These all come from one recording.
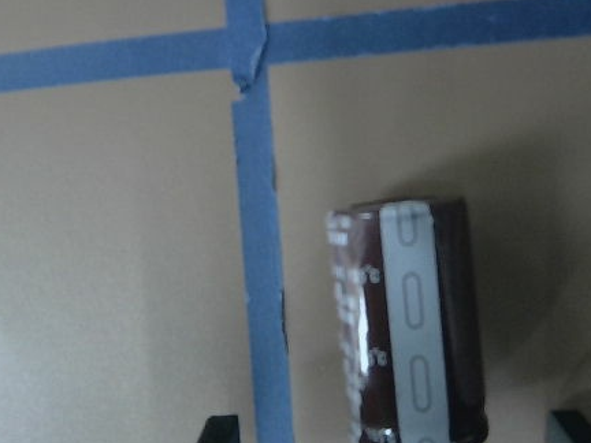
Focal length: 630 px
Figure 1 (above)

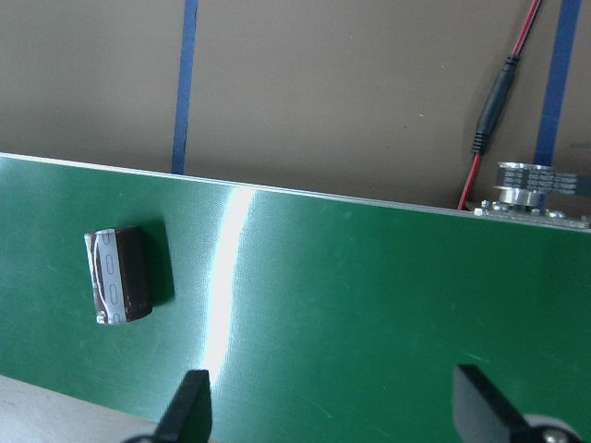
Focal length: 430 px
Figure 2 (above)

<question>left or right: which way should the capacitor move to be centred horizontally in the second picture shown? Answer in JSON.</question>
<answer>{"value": "right"}</answer>
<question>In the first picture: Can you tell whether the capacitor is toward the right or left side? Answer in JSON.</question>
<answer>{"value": "right"}</answer>
